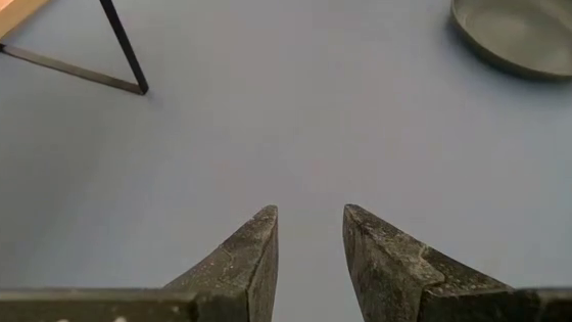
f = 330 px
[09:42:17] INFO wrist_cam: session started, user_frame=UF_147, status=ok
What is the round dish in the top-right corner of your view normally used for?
Holding or serving food

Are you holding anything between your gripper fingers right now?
No, nothing

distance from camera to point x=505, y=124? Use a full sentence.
The distance between the lens and point x=505, y=124 is 355 mm.

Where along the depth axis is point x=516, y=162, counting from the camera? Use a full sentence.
The distance from the camera to point x=516, y=162 is 330 mm.

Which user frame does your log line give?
UF_147

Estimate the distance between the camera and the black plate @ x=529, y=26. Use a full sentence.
The estimated depth of the black plate @ x=529, y=26 from the camera is 444 mm.

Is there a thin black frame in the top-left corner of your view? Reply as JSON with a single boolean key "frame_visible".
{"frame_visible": true}

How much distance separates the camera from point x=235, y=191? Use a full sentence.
Looking through the camera, point x=235, y=191 is about 296 mm away.

